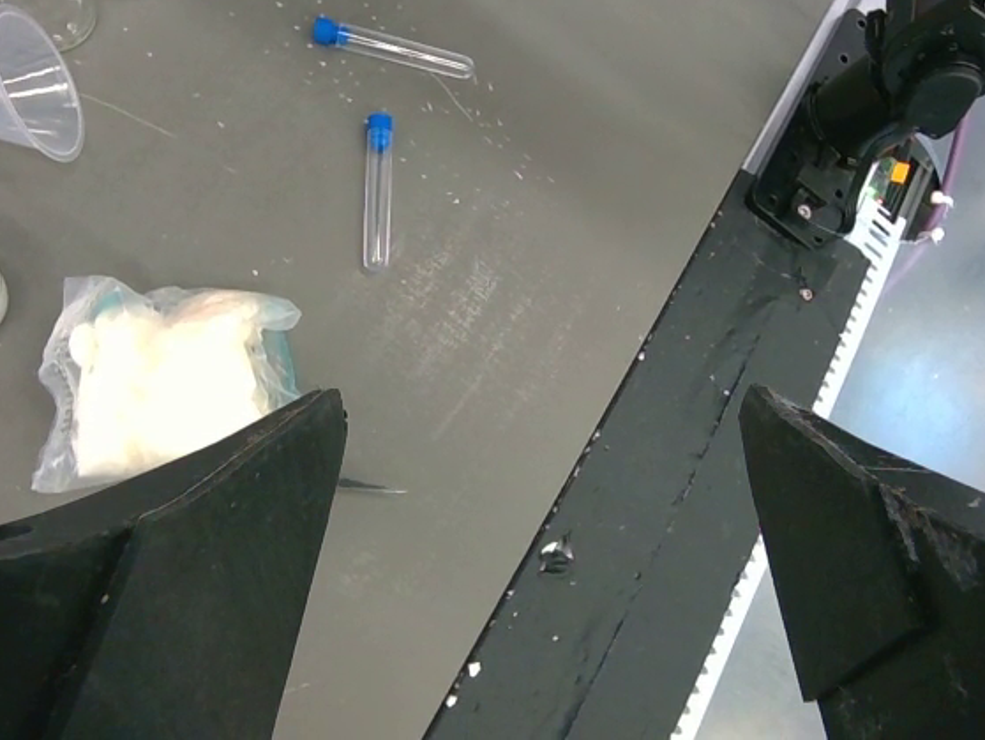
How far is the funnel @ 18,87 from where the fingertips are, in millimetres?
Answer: About 278 mm
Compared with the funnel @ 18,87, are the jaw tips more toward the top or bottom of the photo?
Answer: Bottom
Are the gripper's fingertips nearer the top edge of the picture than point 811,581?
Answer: Yes
